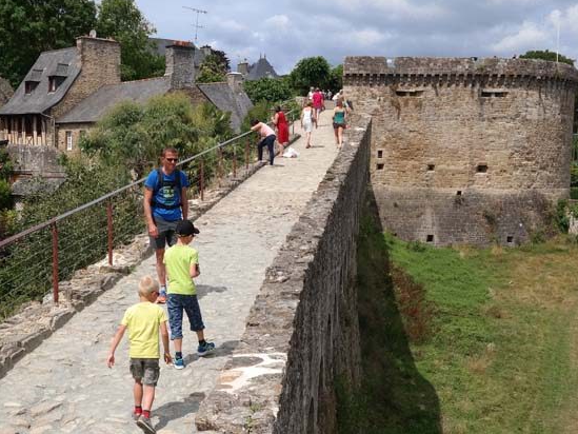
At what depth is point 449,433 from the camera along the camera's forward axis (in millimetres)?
15538

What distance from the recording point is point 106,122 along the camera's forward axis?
94.5 feet

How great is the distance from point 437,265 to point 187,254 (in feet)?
65.4

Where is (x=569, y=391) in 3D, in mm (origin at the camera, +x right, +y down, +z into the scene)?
(6491, 4046, 18330)

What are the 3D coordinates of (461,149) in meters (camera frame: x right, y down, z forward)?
(6.30, -2.45, 29.39)

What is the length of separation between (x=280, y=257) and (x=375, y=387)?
8148 mm

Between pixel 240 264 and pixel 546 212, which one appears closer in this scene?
pixel 240 264

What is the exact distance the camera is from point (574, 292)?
25.4 meters

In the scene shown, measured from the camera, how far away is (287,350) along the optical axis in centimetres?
582

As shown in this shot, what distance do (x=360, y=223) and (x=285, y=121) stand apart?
3.48m

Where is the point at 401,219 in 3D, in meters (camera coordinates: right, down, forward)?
(4.16, 0.12, 29.52)

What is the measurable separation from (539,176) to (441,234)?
4219 mm

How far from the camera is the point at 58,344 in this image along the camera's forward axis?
7.77 metres

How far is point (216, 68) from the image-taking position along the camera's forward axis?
5877cm

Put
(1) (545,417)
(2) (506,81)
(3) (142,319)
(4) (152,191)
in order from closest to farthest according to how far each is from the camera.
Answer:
(3) (142,319), (4) (152,191), (1) (545,417), (2) (506,81)

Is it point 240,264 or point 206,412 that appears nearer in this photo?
point 206,412

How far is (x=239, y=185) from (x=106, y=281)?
269 inches

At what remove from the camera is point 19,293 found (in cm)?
1631

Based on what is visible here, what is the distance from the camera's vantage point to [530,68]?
29.1 metres

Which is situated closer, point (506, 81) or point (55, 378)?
point (55, 378)

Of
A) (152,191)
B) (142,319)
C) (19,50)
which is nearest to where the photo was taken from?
(142,319)

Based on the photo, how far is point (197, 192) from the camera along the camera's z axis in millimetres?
15386

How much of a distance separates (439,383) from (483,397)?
3.25ft
